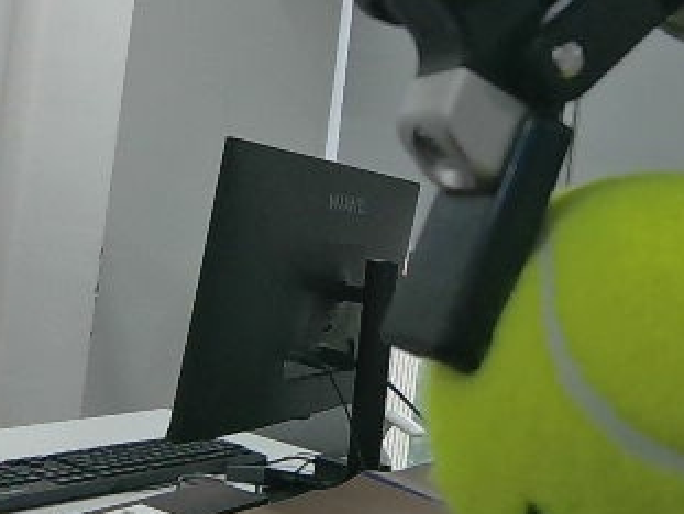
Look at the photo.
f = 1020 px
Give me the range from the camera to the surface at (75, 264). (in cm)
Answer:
240.0 cm.
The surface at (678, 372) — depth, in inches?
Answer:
4.9 in.
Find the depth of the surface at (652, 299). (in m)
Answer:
0.129 m.
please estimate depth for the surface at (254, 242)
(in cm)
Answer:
108.0 cm.
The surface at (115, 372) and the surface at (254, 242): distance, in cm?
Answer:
146.3 cm.
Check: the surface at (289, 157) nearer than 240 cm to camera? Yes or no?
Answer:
Yes.
